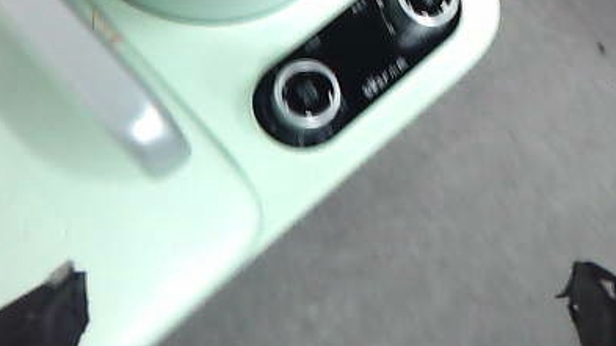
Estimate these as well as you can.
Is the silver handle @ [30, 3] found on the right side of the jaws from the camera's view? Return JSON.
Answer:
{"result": false}
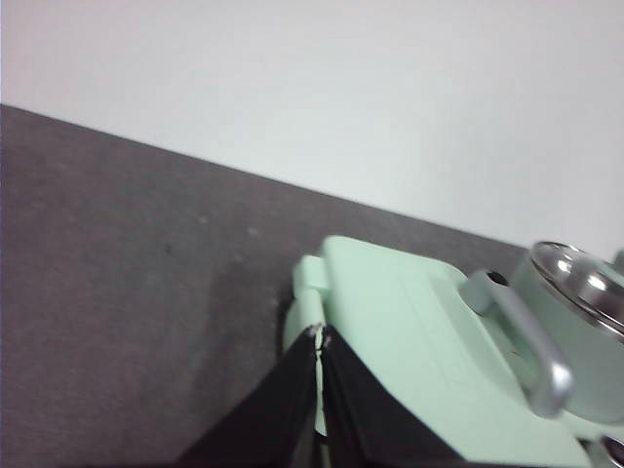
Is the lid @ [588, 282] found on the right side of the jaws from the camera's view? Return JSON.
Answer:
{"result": true}
